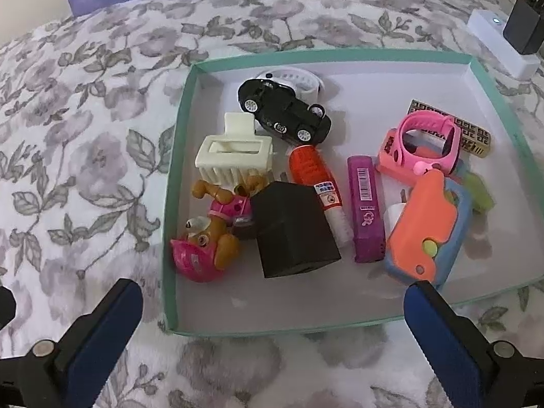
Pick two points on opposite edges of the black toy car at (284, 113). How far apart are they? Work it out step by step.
True size ≈ 7.6 cm
Opposite edges: (240, 86), (325, 138)
Size in pixels = sqrt((325 - 240)^2 + (138 - 86)^2) = 100 px
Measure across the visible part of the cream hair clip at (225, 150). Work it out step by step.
True size ≈ 5.2 cm
Opposite edges: (198, 150), (272, 150)
Size in pixels = 272 - 198 = 74 px
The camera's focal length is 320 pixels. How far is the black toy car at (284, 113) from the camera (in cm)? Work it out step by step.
Depth = focal length * true size / size in pixels = 320 * 7.6 / 100 = 24.3 cm
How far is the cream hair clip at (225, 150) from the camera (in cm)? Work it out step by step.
Depth = focal length * true size / size in pixels = 320 * 5.2 / 74 = 22.5 cm
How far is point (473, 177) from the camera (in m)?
0.210
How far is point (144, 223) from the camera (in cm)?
23.2
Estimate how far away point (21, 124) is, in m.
0.308
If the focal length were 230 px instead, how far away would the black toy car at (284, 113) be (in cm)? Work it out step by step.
Depth = focal length * true size / size in pixels = 230 * 7.6 / 100 = 17.5 cm
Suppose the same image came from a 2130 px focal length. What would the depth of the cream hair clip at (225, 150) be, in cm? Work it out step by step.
Depth = focal length * true size / size in pixels = 2130 * 5.2 / 74 = 149.7 cm
